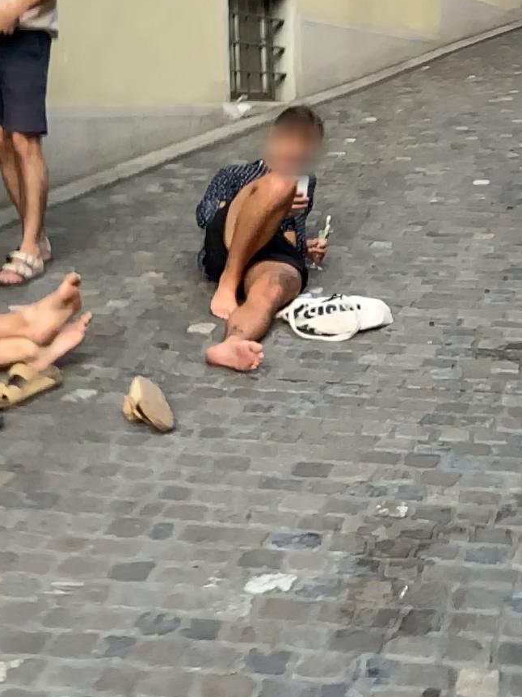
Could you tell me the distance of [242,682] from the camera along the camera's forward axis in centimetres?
228

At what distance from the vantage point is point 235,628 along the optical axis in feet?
8.06

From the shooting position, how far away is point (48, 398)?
3750mm

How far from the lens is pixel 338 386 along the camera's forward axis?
12.3 ft

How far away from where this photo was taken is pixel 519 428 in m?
3.38

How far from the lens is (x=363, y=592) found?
258 cm

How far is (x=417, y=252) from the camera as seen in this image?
4.86 meters

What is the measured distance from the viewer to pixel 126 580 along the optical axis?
2.65 metres
